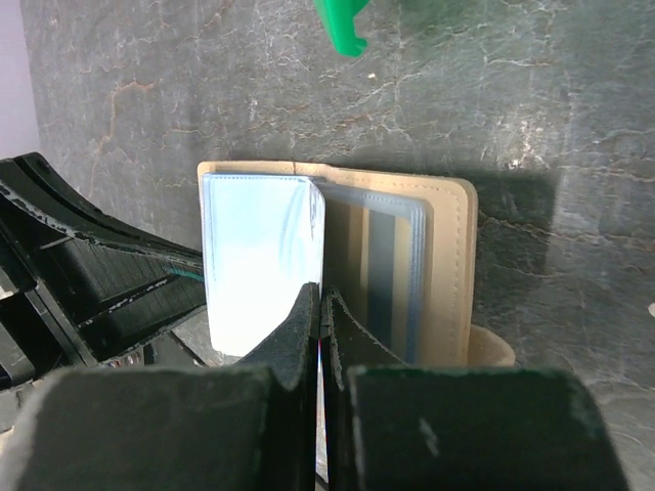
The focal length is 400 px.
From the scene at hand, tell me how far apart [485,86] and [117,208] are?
332 millimetres

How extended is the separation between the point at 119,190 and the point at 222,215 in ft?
0.668

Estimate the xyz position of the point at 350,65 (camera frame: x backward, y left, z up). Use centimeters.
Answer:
(-15.0, -0.9, 6.8)

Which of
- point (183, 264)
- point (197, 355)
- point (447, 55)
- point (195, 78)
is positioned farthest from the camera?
point (197, 355)

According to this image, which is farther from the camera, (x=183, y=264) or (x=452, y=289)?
(x=183, y=264)

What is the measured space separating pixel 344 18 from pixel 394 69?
0.043 meters

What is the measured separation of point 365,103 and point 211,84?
10.8 centimetres

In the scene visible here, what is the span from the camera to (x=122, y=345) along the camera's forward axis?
19.5 centimetres

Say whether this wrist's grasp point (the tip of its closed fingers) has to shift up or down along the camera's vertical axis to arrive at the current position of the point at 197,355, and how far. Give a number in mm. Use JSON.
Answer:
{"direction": "down", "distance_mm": 62}

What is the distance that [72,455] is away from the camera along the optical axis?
0.030m

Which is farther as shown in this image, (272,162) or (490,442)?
(272,162)

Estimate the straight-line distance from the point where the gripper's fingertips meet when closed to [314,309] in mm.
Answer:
31

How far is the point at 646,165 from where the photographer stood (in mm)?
95

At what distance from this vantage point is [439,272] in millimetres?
129

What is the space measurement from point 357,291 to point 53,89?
0.448 m

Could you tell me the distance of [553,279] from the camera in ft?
0.374

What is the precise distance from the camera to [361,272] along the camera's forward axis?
15.3cm

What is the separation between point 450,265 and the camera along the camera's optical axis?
126mm

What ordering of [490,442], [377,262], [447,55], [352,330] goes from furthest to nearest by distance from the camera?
[377,262] > [447,55] > [352,330] > [490,442]

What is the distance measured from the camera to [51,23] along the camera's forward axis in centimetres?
39.1

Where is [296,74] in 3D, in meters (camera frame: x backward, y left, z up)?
(-0.170, 0.013, 0.074)

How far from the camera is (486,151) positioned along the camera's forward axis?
121 mm

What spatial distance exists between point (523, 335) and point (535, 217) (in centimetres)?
3.7

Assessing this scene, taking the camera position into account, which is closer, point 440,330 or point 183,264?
point 440,330

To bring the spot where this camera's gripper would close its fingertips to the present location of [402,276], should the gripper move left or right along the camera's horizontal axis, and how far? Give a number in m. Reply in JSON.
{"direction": "right", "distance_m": 0.029}

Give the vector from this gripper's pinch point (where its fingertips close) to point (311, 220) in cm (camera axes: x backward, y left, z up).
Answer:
(-1.4, 0.4, 2.8)

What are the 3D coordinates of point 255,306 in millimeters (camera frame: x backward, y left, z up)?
(-194, 34, -29)
